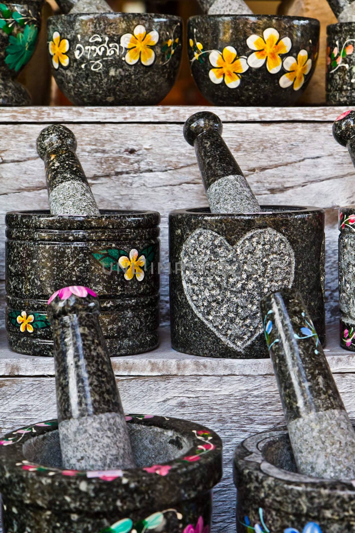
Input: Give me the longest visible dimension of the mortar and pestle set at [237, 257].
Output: 8.5 in
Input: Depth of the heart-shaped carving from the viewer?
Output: 36.7 in
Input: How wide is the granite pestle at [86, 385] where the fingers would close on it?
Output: 1.8 in
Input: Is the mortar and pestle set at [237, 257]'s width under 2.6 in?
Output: no
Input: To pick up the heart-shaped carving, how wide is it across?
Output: 4.0 in
